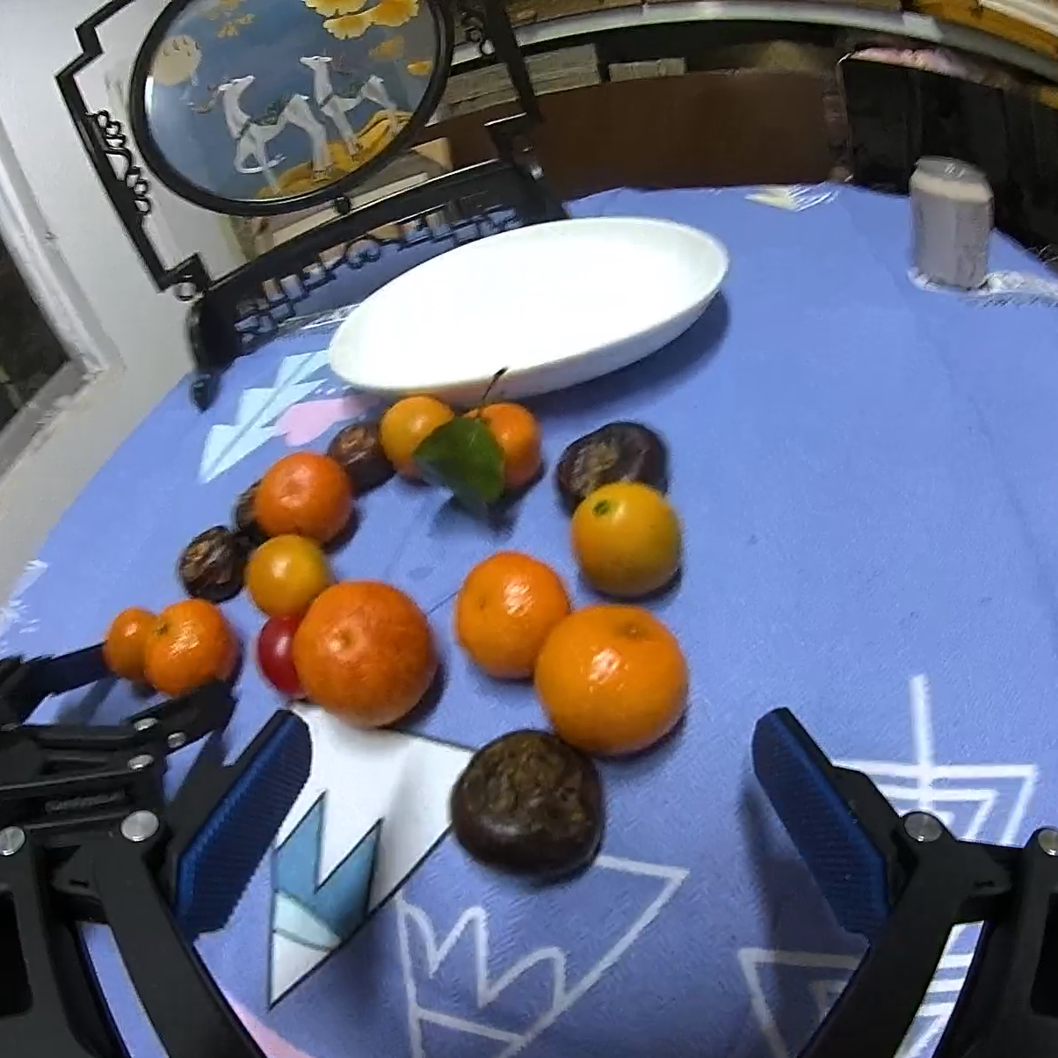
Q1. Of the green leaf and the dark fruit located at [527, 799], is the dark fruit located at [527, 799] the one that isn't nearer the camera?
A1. no

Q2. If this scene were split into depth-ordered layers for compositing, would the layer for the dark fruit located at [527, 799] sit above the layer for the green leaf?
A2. yes

